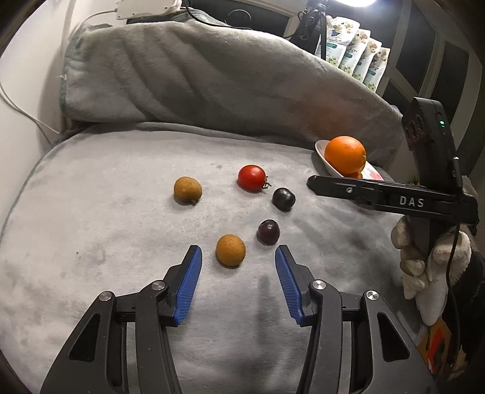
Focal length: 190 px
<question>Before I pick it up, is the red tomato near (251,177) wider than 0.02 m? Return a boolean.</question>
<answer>true</answer>
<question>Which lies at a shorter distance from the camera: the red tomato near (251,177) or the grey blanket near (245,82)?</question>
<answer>The red tomato sits closer.</answer>
